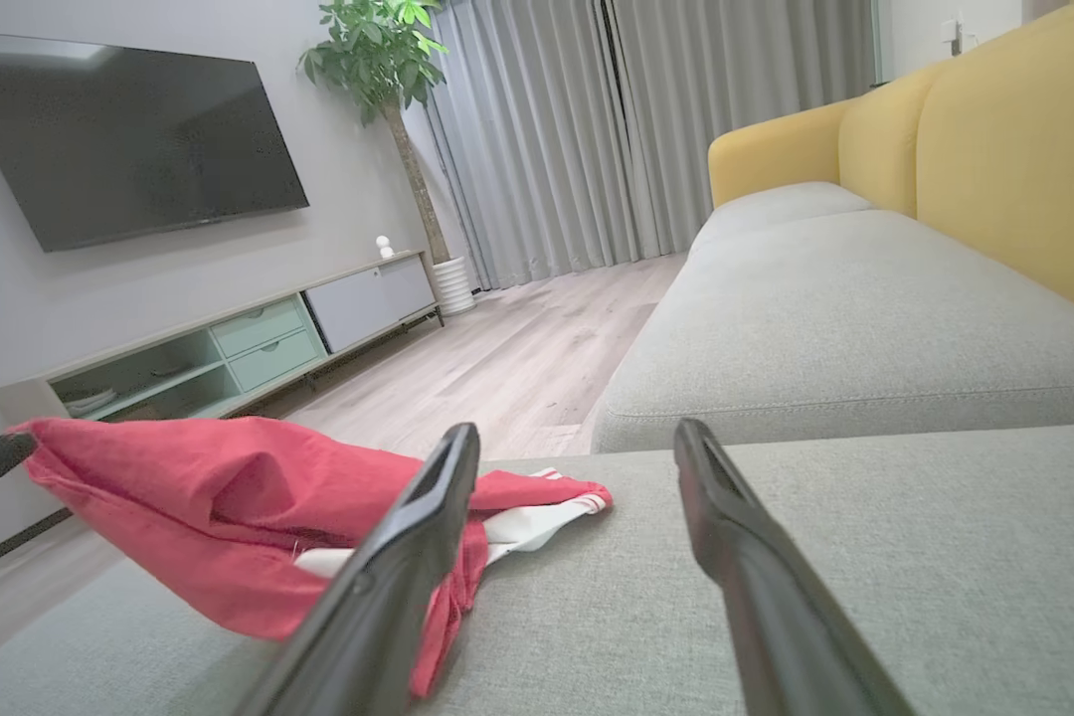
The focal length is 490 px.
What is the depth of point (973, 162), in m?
0.87
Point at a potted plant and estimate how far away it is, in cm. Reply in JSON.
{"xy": [382, 50], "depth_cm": 279.2}
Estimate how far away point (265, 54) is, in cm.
248.9
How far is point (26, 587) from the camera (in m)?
1.29
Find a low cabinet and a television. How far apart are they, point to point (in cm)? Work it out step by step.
Low cabinet: pixel (231, 349), depth: about 191.6 cm
Television: pixel (121, 130), depth: about 182.0 cm
Gap in the image plane: about 94.0 cm
Depth gap = 191.6 - 182.0 = 9.6 cm
Total distance = sqrt(gap in the image plane^2 + depth gap^2) = sqrt(94.0^2 + 9.6^2) = 94.5 cm
